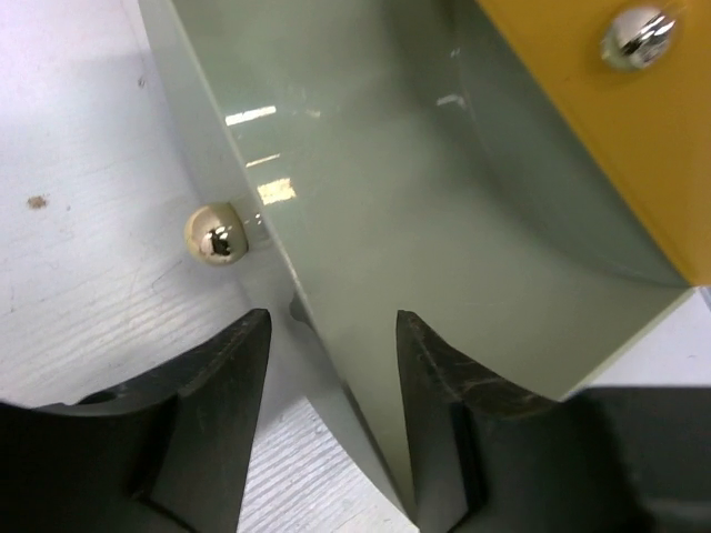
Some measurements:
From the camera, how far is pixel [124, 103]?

7.9in

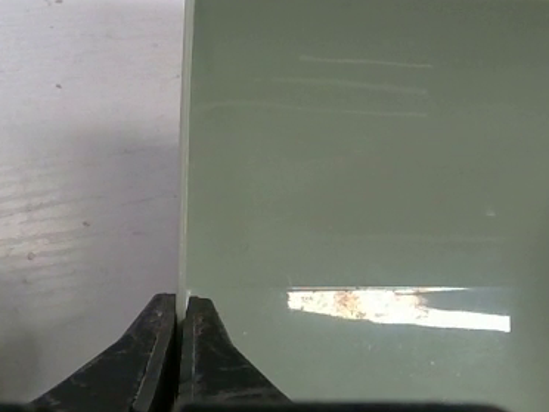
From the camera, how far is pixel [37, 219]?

8.3in

